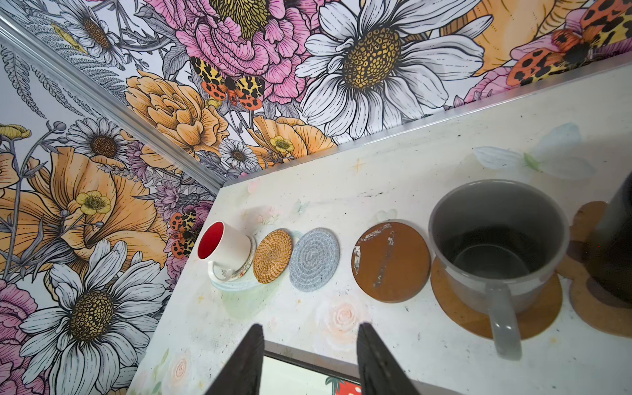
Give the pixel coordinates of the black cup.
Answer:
(616, 239)

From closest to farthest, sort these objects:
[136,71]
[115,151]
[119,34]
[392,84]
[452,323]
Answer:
1. [452,323]
2. [392,84]
3. [119,34]
4. [136,71]
5. [115,151]

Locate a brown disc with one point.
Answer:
[461,308]

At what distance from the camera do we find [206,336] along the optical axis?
1.518 feet

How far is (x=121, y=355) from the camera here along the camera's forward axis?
22.40 inches

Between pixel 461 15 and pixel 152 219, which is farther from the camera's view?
pixel 152 219

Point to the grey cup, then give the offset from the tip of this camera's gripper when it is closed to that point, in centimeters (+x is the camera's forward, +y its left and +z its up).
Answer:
(495, 239), offset (14.5, -20.3, 2.0)

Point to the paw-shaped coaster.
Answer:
[588,219]

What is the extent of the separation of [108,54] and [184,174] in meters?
0.337

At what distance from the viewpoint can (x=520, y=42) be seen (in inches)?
12.40

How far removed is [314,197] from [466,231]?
29.5 centimetres

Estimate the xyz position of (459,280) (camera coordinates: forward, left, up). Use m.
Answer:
(0.179, -0.121, -0.054)

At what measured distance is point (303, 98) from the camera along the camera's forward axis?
46.6 cm

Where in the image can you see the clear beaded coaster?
(224,274)

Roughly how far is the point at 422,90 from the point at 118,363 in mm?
909

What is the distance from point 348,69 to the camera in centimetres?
39.6

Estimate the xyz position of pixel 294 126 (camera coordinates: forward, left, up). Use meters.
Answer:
(0.536, 0.038, 0.185)

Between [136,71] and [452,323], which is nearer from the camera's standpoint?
[452,323]

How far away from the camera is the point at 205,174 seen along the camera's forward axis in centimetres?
78.5

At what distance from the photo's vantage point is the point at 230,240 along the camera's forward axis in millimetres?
459

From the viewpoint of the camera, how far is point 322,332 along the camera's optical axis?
329 millimetres

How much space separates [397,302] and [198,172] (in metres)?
0.732
